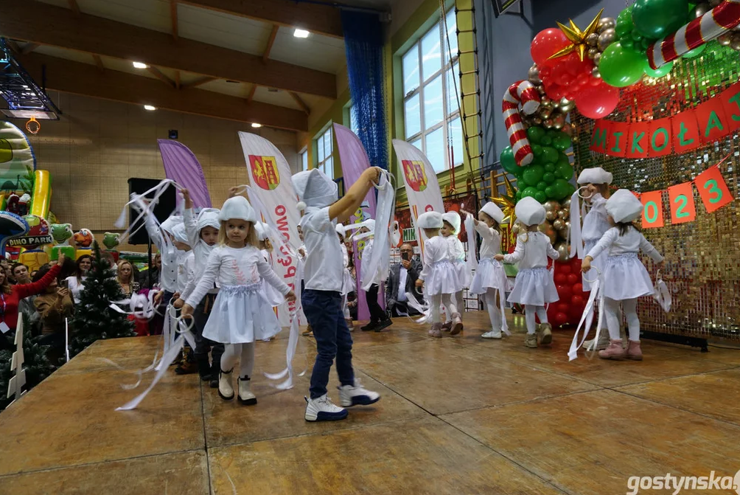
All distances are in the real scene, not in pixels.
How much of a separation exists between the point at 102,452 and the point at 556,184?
501cm

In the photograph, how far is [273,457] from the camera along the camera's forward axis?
7.45ft

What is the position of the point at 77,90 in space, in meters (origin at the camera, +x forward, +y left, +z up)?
(15.74, 9.38, 5.05)

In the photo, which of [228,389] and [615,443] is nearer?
[615,443]

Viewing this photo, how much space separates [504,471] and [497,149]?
682 cm

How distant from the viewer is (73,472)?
2.19 meters

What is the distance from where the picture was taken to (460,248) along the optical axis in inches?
236

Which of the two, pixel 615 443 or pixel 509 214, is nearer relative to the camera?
pixel 615 443

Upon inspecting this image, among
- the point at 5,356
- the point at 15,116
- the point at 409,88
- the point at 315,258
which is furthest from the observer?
the point at 15,116

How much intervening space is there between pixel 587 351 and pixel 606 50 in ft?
9.22

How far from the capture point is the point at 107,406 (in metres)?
3.33

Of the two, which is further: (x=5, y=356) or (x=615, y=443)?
(x=5, y=356)

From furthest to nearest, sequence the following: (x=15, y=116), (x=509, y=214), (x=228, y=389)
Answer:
1. (x=15, y=116)
2. (x=509, y=214)
3. (x=228, y=389)

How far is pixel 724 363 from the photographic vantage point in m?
3.78

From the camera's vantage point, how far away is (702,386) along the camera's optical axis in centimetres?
313

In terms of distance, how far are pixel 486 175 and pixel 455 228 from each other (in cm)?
244

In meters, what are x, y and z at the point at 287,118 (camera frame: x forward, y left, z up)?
(18.10, 3.04, 4.78)

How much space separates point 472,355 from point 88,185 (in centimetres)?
1697

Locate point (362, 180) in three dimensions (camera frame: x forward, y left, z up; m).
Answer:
(2.80, 0.04, 0.38)

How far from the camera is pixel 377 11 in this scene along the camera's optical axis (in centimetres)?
1182

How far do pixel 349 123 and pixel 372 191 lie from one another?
731 cm

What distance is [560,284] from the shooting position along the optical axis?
18.7 ft

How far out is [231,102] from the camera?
1741 centimetres
